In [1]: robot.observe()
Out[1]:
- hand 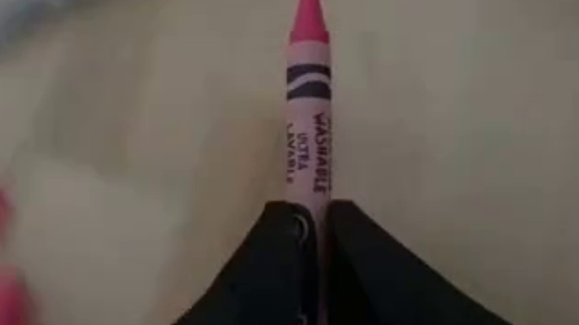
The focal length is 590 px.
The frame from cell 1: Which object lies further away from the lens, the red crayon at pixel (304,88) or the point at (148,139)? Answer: Between the red crayon at pixel (304,88) and the point at (148,139), the greater distance from the camera belongs to the point at (148,139).
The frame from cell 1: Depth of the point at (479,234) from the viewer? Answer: The point at (479,234) is at a depth of 118 mm.
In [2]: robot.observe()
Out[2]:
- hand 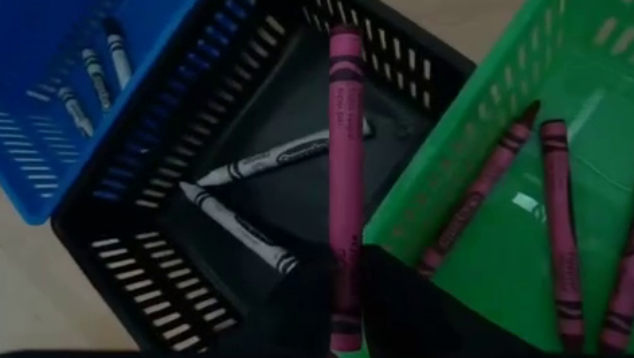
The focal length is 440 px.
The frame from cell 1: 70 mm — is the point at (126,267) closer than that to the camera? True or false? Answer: False.
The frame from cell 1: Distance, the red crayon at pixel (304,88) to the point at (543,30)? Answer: The red crayon at pixel (304,88) and the point at (543,30) sit about 57 mm from each other.
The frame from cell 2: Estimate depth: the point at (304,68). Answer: From the lens, the point at (304,68) is about 212 mm away.
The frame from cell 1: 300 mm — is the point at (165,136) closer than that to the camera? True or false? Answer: True.
